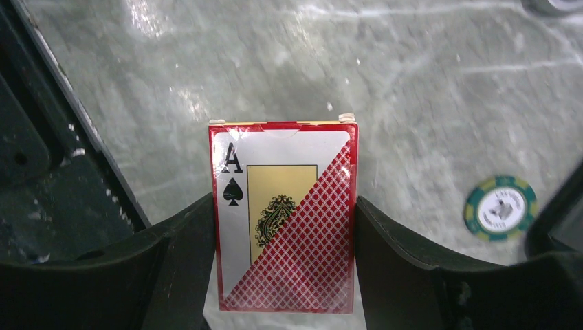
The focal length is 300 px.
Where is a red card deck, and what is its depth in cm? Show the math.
Position in the image: (284, 163)
Edges: (283, 122), (283, 311)
Size in pixels = 311 - 122 = 189 px
Physical size ≈ 8.6 cm
Distance from the camera = focal length × physical size / size in pixels = 300 × 8.6 / 189 = 13.7 cm
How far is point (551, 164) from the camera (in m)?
0.164
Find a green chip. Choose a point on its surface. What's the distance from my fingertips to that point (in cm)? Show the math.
Where the fingertips would meet: pixel (285, 201), depth ≈ 14.9 cm
Green chip: pixel (500, 210), depth ≈ 16.8 cm
Ahead = object depth - fingertip depth = 16.8 - 14.9 = 1.9 cm
Right of the fingertips ≈ 12.2 cm
Down from the fingertips ≈ 0.8 cm
Distance = √(ahead² + right² + down²) = √(1.9² + 12.2² + 0.8²) = 12.4 cm
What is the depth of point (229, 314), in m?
0.186
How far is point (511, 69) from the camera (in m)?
0.150
